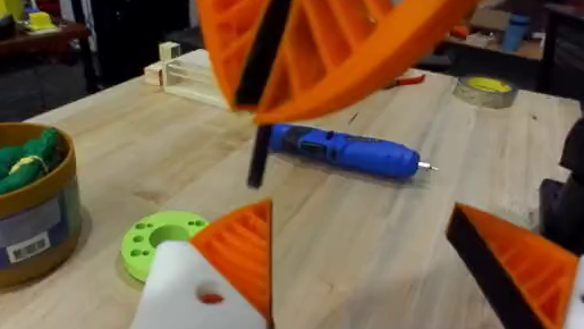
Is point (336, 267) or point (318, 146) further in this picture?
point (318, 146)

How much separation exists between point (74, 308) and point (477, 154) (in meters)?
0.555

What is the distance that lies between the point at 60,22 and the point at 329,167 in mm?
1385

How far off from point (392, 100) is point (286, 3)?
684 millimetres

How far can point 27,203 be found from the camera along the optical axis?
0.997 ft

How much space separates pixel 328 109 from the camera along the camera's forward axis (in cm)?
12.6

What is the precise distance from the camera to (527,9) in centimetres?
204.0

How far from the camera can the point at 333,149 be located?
53.8 centimetres

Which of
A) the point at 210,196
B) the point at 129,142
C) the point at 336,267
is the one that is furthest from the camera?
the point at 129,142

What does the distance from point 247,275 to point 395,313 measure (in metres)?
0.272

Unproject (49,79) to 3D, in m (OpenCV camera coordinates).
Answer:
(-1.837, -0.640, 3.039)

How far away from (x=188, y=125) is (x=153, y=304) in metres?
0.556

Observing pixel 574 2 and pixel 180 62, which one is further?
pixel 574 2

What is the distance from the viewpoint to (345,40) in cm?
12.1

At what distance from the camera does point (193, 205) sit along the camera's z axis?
1.504 feet

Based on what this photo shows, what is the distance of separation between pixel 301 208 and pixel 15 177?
28.3cm

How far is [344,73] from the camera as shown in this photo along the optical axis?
4.59 inches

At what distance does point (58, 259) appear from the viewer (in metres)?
0.355

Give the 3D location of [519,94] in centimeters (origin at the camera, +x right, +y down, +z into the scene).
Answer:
(45.2, -13.8, 86.4)

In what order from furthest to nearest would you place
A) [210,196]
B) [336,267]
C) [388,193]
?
[388,193] → [210,196] → [336,267]

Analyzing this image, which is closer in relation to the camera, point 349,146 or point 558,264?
point 558,264

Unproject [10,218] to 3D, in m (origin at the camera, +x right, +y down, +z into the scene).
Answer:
(-0.214, 0.041, 0.298)

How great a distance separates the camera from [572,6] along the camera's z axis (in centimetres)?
199.5
